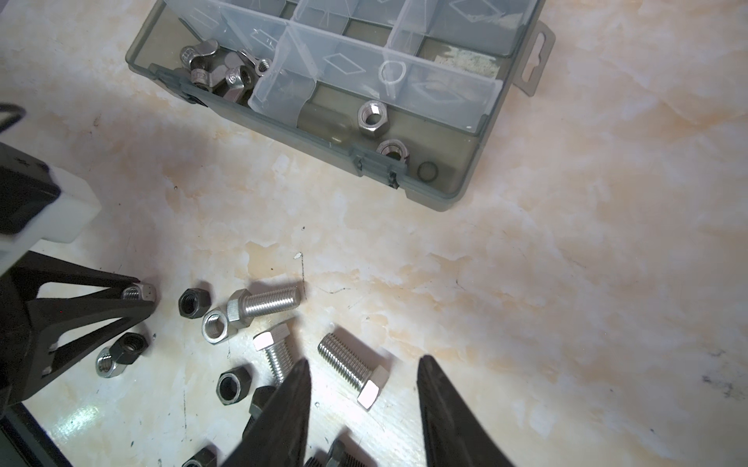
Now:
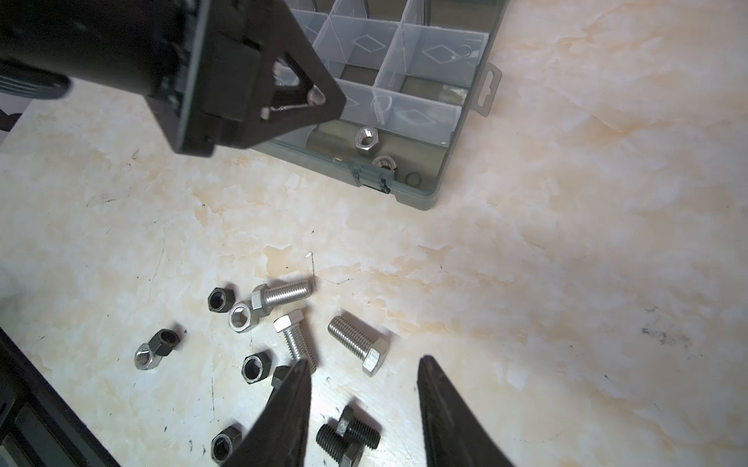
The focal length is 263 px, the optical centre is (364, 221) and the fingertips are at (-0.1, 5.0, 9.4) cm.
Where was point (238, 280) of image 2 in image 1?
[215, 279]
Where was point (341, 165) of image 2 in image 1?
[340, 151]
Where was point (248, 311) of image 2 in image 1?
[224, 320]
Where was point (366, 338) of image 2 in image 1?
[363, 363]
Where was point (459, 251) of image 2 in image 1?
[480, 263]
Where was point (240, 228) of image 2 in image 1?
[217, 217]
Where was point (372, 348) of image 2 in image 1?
[370, 379]
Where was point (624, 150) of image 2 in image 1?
[699, 148]
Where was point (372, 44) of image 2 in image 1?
out of view
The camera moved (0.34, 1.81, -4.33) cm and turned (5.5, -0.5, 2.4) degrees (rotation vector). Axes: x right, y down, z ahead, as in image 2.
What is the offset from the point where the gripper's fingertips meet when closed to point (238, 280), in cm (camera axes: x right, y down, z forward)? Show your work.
In image 1: (215, 279)
Lens distortion: small
Corrected for the turn = (215, 279) rotated by (-5.5, 0.5, -2.4) degrees = (217, 312)
Parallax in y = 312 - 280 = 32 px
Pixels from centre = 312 - 221 = 91 px
Depth = (focal length * move down - pixels from centre * move ahead) / parallax = (263 * 1.81 - 91 * (-4.33)) / 32 = (476.03 - (-394.03)) / 32 = 870.06 / 32 = 27.2 cm
Right of the camera ≈ -13.0 cm
Down from the camera ≈ 5.6 cm
Offset = (right, down, depth) - fingertips = (-13.0, 5.6, 27.2) - (-0.1, 5.0, 9.4) = (-12.9, 0.6, 17.8) cm
Between the fingers? no
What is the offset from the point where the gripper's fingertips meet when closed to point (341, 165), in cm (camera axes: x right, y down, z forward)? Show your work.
In image 1: (340, 151)
Lens distortion: small
Corrected for the turn = (340, 151) rotated by (-5.5, 0.5, -2.4) degrees = (340, 178)
Parallax in y = 178 - 165 = 13 px
Pixels from centre = 178 - 221 = -43 px
Depth = (focal length * move down - pixels from centre * move ahead) / parallax = (263 * 1.81 - (-43) * (-4.33)) / 13 = (476.03 - 186.19) / 13 = 289.84 / 13 = 22.3 cm
Right of the camera ≈ -1.9 cm
Down from the camera ≈ -4.5 cm
Offset = (right, down, depth) - fingertips = (-1.9, -4.5, 22.3) - (-0.1, 5.0, 9.4) = (-1.8, -9.5, 12.9) cm
Between the fingers? no
